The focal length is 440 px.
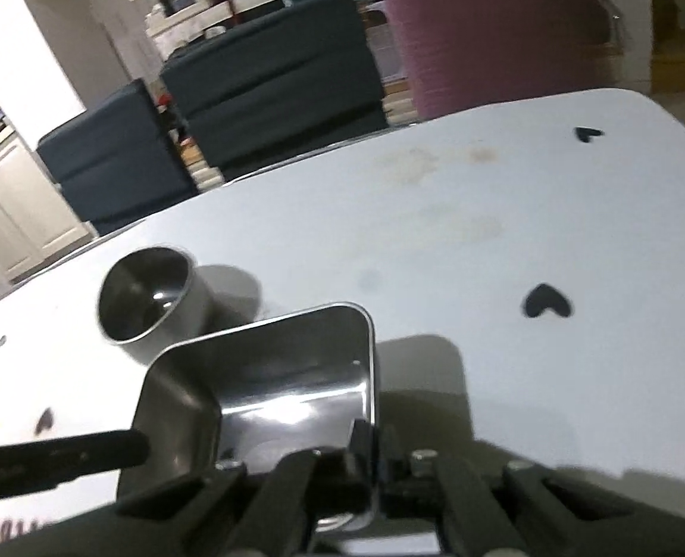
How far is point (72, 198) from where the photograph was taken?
0.902 meters

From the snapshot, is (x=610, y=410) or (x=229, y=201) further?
(x=229, y=201)

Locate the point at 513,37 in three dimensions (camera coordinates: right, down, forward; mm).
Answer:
(610, -934, 1387)

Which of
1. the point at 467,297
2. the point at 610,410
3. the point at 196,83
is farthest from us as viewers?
the point at 196,83

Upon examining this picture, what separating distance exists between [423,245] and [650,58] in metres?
2.153

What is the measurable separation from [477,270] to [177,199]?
74.1 centimetres

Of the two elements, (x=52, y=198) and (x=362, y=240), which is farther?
(x=52, y=198)

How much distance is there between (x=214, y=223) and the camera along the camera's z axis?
46.4cm

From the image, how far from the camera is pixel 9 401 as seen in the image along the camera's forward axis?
0.407 m

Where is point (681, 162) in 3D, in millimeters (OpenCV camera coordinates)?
(313, -124, 313)

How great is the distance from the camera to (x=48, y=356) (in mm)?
428

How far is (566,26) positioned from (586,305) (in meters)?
1.677

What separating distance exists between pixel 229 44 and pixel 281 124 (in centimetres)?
19.9

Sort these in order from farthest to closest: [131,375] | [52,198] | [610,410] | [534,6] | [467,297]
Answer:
1. [52,198]
2. [534,6]
3. [131,375]
4. [467,297]
5. [610,410]

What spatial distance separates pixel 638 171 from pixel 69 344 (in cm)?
60.6

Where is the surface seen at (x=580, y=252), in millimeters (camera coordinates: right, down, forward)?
(171, -23, 285)

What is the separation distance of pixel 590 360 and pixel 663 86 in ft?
7.526

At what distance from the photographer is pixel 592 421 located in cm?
20.5

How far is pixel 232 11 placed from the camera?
5.185 ft

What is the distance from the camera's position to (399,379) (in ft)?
0.871

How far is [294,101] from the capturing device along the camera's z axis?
0.808 meters

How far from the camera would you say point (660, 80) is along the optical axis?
162.7cm

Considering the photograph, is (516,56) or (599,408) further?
(516,56)
